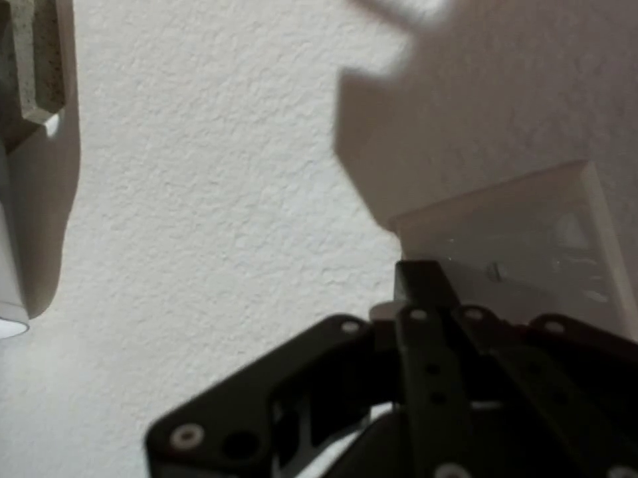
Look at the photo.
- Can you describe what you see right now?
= A black gripper is in front of a pale textured surface, next to a smooth whitish plate, with shadows around it and part of a speckled object at the upper left.
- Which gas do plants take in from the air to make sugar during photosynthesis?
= Plants take in carbon dioxide during photosynthesis.
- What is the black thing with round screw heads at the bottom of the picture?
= A robot gripper
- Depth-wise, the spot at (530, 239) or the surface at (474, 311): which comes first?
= surface at (474, 311)
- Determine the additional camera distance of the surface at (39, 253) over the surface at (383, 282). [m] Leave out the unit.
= 0.202
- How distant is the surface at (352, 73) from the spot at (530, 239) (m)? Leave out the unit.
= 0.101
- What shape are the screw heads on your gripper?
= The screw heads are round.
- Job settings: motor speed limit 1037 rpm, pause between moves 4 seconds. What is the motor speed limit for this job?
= The motor speed limit is 1037 rpm.
